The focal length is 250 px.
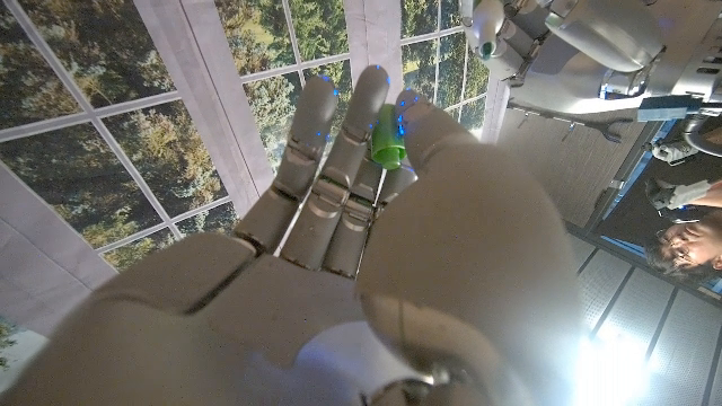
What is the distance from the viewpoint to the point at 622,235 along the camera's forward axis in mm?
1495

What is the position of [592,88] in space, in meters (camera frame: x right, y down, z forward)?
(0.177, -0.089, 0.197)

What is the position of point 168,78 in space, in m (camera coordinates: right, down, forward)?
(-0.311, -0.195, 0.399)

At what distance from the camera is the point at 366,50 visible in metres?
0.562

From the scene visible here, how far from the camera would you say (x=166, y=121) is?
1.382 ft

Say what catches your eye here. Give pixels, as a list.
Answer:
- small green cap (389, 139)

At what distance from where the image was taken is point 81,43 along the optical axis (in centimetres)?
33.5

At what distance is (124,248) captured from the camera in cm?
47.0

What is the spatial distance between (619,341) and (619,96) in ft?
5.440

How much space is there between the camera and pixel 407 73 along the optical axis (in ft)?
2.144

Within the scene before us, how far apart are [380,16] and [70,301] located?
2.606 feet

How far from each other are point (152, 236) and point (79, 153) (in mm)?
165

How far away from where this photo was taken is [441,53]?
0.689 metres

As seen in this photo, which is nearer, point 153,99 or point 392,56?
point 153,99

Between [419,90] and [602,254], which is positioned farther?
[602,254]

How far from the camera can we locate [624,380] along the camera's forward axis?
3.784ft

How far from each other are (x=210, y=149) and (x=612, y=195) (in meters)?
1.974

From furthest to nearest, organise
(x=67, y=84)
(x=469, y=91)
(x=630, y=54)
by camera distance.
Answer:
(x=469, y=91) > (x=67, y=84) > (x=630, y=54)
